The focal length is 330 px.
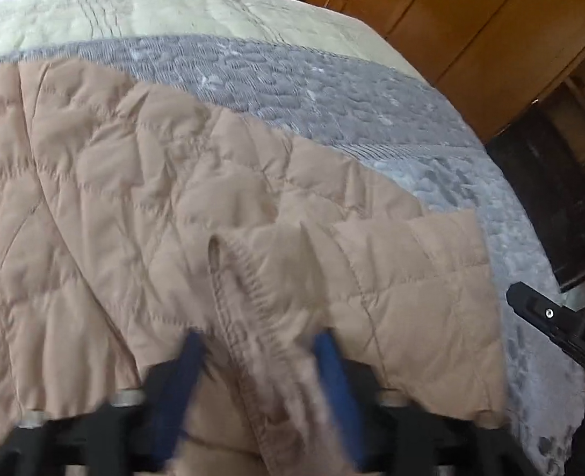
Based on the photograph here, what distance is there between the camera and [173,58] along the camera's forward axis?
0.234 meters

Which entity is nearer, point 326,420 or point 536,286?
point 326,420

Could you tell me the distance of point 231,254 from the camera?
0.142 metres

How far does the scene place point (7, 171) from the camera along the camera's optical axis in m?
0.120

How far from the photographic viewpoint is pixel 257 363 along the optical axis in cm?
13.1

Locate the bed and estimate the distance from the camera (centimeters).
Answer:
(367, 87), 34.8 centimeters

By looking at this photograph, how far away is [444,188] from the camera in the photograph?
31.3 centimetres

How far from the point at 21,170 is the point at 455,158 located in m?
0.418

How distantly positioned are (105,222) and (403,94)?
390 millimetres

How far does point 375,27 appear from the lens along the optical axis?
1.388 metres

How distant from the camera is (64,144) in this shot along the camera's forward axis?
0.458 ft

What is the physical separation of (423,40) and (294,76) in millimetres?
1334

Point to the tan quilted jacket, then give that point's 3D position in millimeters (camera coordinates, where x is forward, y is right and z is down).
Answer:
[44,227], at (119, -110, -7)

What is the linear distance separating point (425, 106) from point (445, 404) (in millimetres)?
392

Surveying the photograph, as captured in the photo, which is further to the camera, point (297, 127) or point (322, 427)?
point (297, 127)

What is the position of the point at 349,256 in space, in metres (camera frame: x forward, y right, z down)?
(0.161, 0.028, 0.009)

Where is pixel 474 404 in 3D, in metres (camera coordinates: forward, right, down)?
(0.139, 0.098, 0.084)

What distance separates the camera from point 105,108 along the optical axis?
0.523ft

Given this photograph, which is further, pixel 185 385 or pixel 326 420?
pixel 326 420
